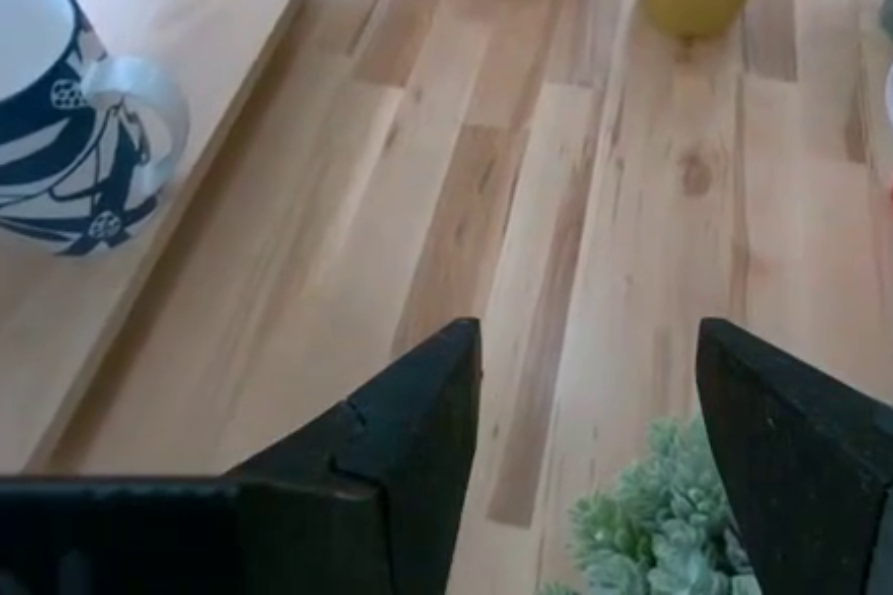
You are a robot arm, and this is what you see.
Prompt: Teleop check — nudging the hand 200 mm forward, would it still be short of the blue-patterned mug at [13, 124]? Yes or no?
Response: no

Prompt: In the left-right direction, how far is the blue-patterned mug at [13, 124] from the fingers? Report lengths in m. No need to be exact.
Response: left 0.20

